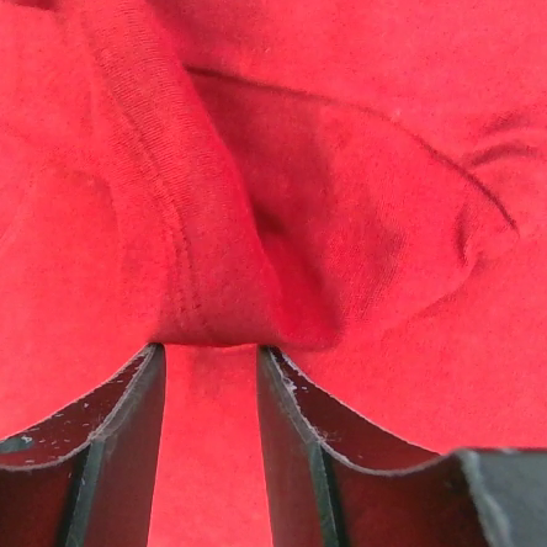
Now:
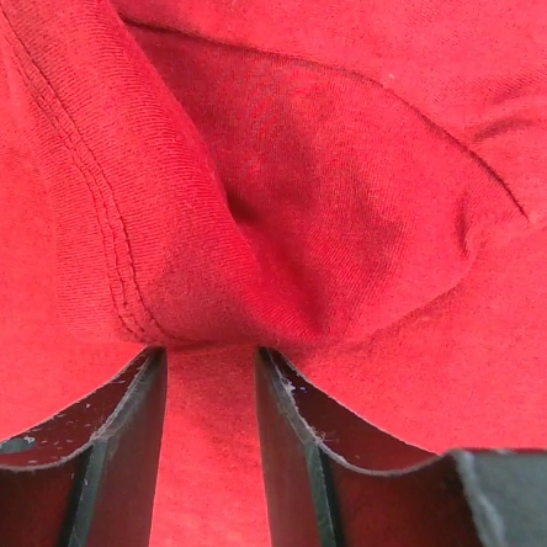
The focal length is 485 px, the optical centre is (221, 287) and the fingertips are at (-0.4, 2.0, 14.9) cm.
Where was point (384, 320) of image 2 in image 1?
[392, 321]
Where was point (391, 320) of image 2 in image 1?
[398, 321]
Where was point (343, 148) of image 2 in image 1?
[357, 171]
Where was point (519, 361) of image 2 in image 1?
[516, 359]
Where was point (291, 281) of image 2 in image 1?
[310, 286]
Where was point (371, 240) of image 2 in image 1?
[380, 250]
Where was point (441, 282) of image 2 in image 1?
[442, 287]
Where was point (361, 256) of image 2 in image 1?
[371, 264]
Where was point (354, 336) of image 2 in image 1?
[365, 335]
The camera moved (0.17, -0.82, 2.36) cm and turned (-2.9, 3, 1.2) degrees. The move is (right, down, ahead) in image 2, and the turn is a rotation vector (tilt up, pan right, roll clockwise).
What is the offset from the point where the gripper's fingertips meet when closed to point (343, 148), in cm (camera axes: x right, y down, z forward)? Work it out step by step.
Match in image 1: (357, 171)
Lens distortion: small
Corrected for the turn = (357, 171) rotated by (2.9, -3, -1.2) degrees = (329, 144)
Parallax in x = 329 - 343 = -14 px
Pixels from centre = 329 - 221 = 108 px
Depth = (focal length * move right - pixels from centre * move ahead) / parallax = (485 * 0.17 - 108 * 2.36) / (-14) = (82.45 - 254.88) / (-14) = -172.43 / (-14) = 12.3 cm
Right of the camera = (x - centre x) * depth / focal length = (343 - 221) * 12.3 / 485 = 3.1 cm
Down from the camera = (y - centre y) * depth / focal length = (148 - 287) * 12.3 / 485 = -3.5 cm
Offset = (right, down, depth) - fingertips = (3.1, -3.5, 12.3) - (-0.4, 2.0, 14.9) = (3.5, -5.5, -2.6) cm
If I closed now, would that point be between the fingertips? no
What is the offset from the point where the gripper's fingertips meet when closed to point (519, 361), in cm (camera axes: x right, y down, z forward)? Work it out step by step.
Match in image 1: (516, 359)
Lens distortion: small
Corrected for the turn = (516, 359) rotated by (2.9, -3, -1.2) degrees = (482, 327)
Parallax in x = 482 - 519 = -37 px
Pixels from centre = 482 - 221 = 261 px
Depth = (focal length * move right - pixels from centre * move ahead) / parallax = (485 * 0.17 - 261 * 2.36) / (-37) = (82.45 - 615.96) / (-37) = -533.51 / (-37) = 14.4 cm
Right of the camera ≈ 9.0 cm
Down from the camera ≈ 2.2 cm
Offset = (right, down, depth) - fingertips = (9.0, 2.2, 14.4) - (-0.4, 2.0, 14.9) = (9.4, 0.2, -0.5) cm
If I closed now, would that point be between the fingertips? no
